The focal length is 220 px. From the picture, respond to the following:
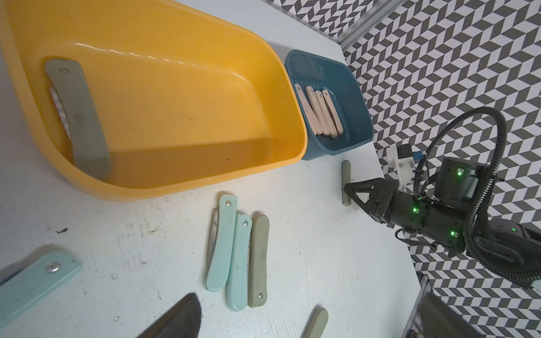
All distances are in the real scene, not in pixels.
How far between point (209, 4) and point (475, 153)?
2.188ft

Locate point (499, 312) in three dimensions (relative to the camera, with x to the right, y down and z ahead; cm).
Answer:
(60.3, 35.4, 51.3)

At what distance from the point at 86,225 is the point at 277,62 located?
26.4cm

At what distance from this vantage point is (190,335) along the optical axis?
90 mm

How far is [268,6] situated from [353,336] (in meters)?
0.60

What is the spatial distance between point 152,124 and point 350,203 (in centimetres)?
37.5

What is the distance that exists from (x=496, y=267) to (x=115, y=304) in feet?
1.34

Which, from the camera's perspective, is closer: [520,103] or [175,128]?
[175,128]

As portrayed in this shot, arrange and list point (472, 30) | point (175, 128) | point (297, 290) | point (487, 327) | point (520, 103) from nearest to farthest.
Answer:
point (175, 128) → point (297, 290) → point (520, 103) → point (472, 30) → point (487, 327)

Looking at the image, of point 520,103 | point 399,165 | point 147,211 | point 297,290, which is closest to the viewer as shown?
point 147,211

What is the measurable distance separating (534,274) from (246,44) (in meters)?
0.43

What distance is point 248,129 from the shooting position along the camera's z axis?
1.081 feet

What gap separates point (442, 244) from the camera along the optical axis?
0.30 meters

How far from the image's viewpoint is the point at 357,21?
2.034ft

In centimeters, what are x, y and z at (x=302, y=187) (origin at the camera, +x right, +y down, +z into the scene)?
(5.8, 3.0, 37.8)

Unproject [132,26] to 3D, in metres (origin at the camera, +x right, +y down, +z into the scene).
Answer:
(-0.132, -0.130, 0.231)

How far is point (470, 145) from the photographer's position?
20.35 inches

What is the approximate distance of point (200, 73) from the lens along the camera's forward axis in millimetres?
303

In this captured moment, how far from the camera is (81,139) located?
0.20 meters

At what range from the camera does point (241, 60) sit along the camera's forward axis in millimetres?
321

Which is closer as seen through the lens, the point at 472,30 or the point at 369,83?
the point at 472,30

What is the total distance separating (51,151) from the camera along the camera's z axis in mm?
143

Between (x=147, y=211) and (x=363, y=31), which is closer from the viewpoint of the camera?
(x=147, y=211)
